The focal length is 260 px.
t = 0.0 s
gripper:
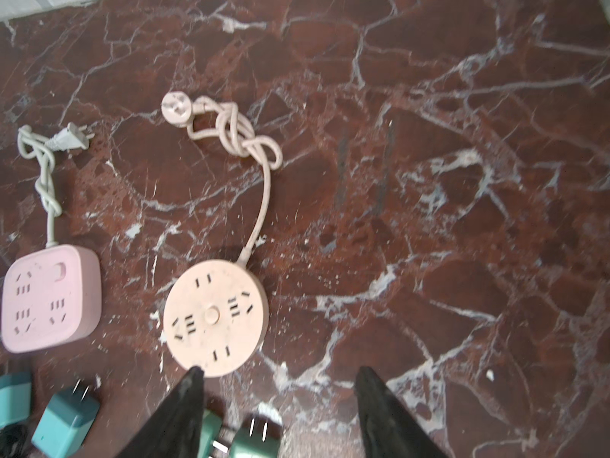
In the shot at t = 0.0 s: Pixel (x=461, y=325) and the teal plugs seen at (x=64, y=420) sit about 39.0 centimeters from each other.
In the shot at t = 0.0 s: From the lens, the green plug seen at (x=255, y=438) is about 23.2 centimeters away.
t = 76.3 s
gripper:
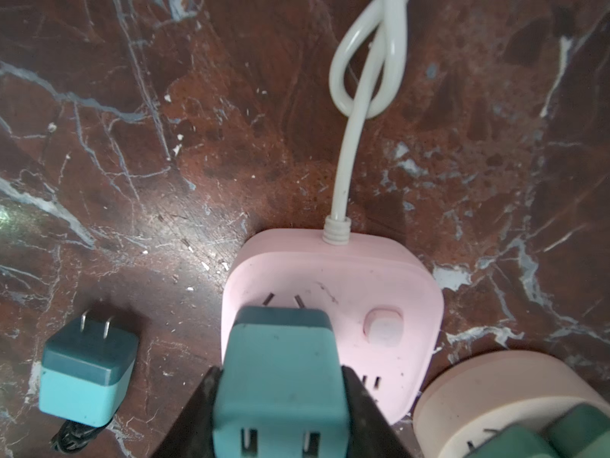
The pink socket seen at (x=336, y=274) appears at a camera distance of 10.8 centimeters.
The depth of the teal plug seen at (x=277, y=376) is 8.0 centimeters.
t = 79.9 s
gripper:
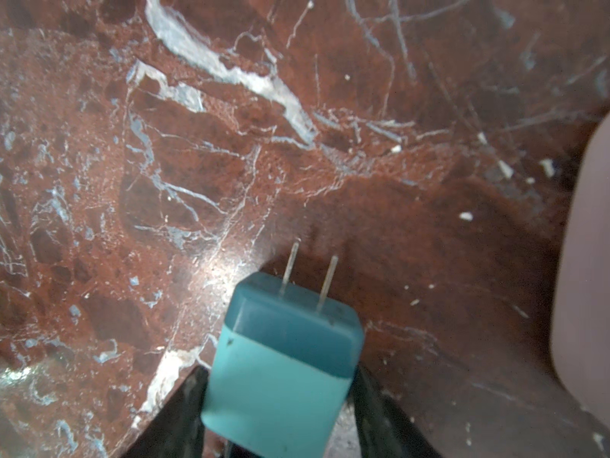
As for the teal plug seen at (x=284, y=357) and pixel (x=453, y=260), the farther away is pixel (x=453, y=260).
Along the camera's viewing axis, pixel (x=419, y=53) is 8.9 centimeters out.
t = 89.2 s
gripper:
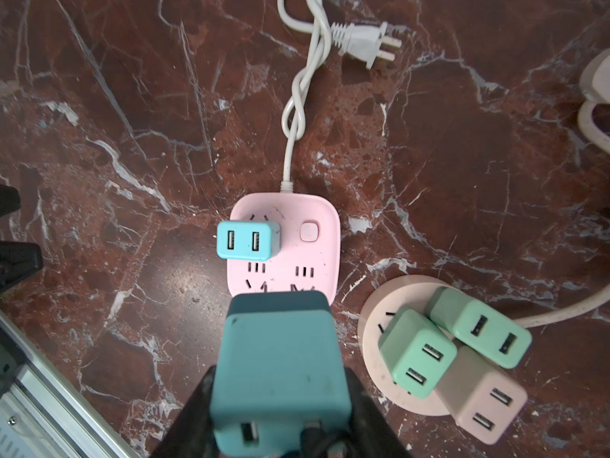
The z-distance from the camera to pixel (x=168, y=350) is 26.2 centimeters.
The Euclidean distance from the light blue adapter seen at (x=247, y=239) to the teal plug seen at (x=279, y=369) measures 11.1 centimeters.
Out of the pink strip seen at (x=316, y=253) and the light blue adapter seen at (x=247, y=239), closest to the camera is the light blue adapter.
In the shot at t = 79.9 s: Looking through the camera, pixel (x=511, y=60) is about 8.7 centimeters away.
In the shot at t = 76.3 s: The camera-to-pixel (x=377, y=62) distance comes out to 9.8 centimeters.
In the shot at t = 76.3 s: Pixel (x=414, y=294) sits 11.4 centimeters from the camera.
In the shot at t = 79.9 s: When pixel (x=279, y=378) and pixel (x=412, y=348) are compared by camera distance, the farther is pixel (x=412, y=348).
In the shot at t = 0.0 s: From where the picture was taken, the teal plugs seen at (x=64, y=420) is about 22.3 centimeters away.
